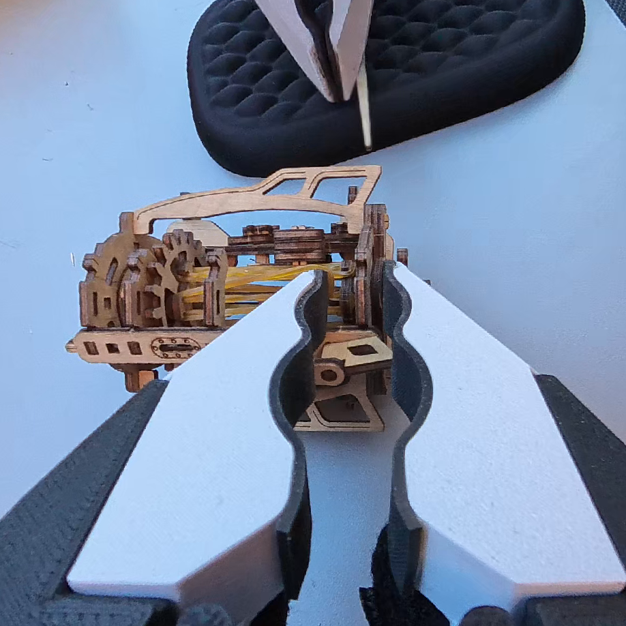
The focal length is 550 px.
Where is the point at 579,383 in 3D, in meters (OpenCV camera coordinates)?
(0.091, 0.024, 0.178)

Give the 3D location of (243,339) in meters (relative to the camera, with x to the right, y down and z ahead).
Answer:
(-0.013, 0.005, 0.107)

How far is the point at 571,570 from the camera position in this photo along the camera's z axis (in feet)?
0.203

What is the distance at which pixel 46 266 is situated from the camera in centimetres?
27.1

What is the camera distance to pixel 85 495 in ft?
0.254

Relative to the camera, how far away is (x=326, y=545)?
180 millimetres

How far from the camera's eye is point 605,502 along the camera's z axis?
0.227 ft

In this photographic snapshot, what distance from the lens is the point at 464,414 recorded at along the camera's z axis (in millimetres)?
85

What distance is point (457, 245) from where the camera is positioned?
0.214 meters

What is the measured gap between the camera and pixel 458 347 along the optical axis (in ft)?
0.330

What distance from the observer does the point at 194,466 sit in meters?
0.080
